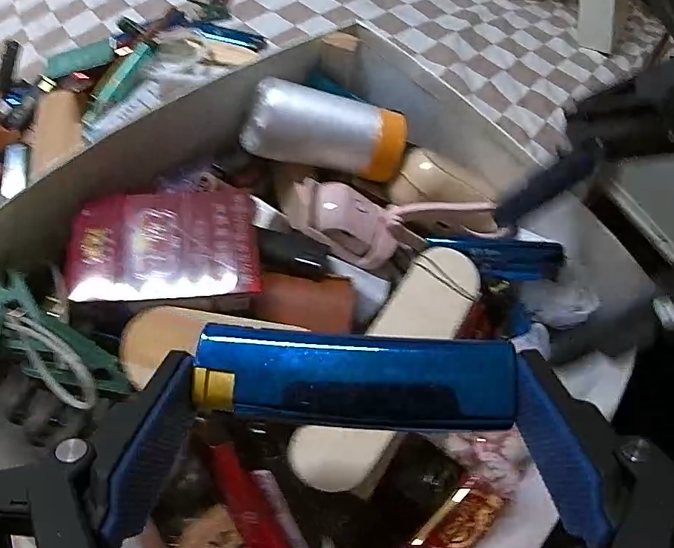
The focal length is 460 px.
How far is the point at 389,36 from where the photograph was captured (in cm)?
44.7

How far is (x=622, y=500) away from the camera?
0.205 feet

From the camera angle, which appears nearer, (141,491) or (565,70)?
(141,491)

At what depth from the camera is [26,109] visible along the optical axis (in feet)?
0.935

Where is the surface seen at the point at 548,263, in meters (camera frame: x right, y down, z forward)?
(0.119, -0.004, 0.238)

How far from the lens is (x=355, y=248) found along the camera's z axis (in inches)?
9.39

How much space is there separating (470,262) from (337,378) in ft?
0.461

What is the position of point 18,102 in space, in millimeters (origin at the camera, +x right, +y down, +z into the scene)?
(-271, -137, 296)

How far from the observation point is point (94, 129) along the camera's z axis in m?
0.294

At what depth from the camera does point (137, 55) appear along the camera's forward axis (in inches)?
11.99

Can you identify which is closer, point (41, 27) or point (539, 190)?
point (539, 190)

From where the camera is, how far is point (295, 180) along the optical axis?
25.9cm

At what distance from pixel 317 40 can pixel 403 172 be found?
9.7cm

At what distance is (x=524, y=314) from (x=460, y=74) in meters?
0.296

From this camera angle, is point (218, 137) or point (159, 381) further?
point (218, 137)

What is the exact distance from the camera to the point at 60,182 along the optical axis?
17.9 cm

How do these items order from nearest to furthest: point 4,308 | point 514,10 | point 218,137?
point 4,308 < point 218,137 < point 514,10

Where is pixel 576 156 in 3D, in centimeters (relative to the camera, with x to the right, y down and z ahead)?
(10.7, -5.1, 17.9)

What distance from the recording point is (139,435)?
0.266ft

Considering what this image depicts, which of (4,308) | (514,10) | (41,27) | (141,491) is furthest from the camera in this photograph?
(514,10)

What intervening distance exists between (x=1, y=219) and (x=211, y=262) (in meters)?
0.102

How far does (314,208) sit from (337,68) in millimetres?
97

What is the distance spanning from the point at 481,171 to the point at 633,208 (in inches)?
15.99
